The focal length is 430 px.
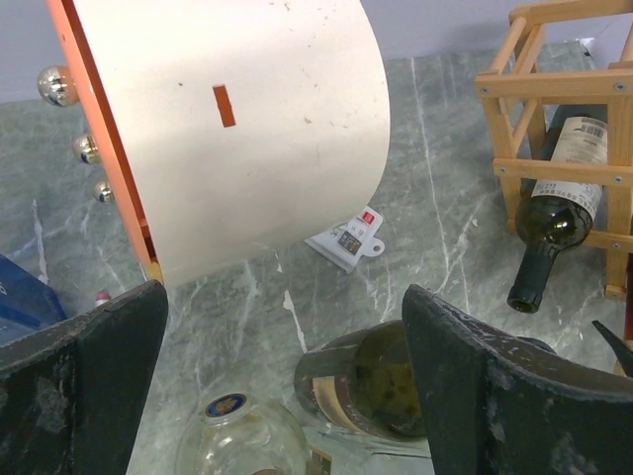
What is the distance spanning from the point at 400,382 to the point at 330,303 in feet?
0.709

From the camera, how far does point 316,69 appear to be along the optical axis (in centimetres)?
24.9

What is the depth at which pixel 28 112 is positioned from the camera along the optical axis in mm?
441

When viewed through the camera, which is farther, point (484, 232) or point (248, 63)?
point (484, 232)

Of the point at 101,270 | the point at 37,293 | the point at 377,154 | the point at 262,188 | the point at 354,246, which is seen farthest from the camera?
the point at 354,246

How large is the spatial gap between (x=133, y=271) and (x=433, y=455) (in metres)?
0.370

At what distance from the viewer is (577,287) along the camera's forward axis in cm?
55.2

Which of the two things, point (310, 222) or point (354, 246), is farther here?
point (354, 246)

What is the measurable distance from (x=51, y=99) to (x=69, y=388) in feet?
0.705

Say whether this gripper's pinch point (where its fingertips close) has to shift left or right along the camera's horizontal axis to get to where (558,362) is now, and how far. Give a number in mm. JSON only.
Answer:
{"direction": "right", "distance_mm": 58}

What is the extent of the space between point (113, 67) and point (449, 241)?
422 mm

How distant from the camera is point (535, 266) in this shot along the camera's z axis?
437 mm

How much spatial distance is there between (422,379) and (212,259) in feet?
0.608

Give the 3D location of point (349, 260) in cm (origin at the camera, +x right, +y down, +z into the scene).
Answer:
(3.6, 2.6, 47.7)

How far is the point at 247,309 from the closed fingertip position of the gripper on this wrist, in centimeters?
29.7

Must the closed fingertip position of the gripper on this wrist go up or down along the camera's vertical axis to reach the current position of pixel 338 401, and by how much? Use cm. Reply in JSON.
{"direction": "down", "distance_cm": 8.9}

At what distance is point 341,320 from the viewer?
0.457m

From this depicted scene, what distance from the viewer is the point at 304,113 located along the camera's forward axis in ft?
0.817

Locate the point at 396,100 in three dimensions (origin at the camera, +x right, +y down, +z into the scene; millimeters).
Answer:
(106, -183, 574)

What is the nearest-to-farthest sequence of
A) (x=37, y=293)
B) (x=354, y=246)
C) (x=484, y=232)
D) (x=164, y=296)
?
(x=164, y=296) → (x=37, y=293) → (x=354, y=246) → (x=484, y=232)

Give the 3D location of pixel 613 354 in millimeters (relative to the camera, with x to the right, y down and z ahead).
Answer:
(366, 144, 533)

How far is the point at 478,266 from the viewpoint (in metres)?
0.523

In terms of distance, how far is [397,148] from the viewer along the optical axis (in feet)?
1.800

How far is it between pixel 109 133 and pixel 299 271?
285 millimetres

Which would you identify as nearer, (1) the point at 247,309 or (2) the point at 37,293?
(2) the point at 37,293

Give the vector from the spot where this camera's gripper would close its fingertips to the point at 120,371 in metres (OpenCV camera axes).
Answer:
(-0.039, 0.016, -0.041)

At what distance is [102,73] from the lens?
7.97 inches
